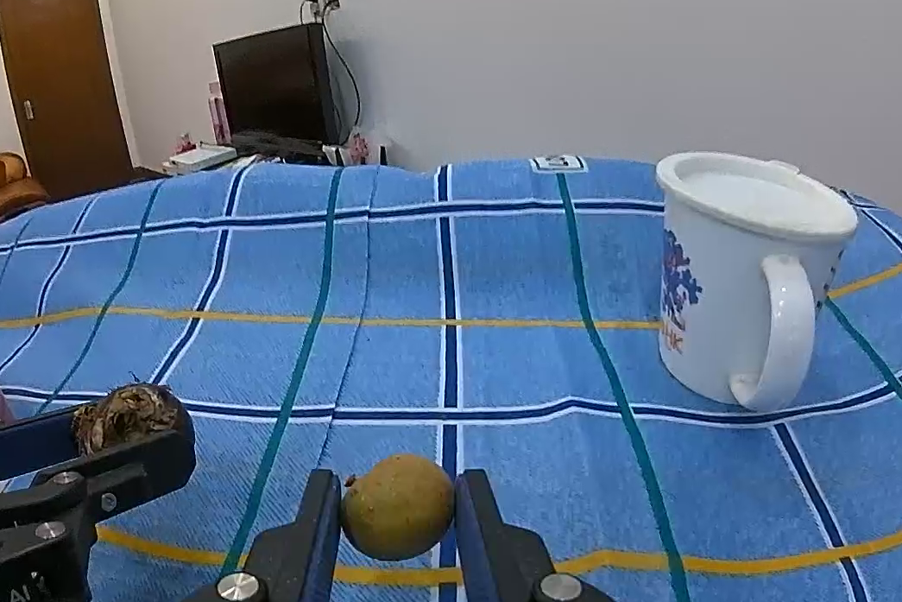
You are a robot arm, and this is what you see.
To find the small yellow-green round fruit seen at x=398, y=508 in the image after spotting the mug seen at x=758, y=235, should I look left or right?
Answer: Left.
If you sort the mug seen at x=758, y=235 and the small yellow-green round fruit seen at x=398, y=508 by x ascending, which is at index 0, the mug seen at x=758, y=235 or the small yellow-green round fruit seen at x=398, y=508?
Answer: The small yellow-green round fruit.
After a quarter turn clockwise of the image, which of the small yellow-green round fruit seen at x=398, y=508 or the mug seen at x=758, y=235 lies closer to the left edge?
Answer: The small yellow-green round fruit.
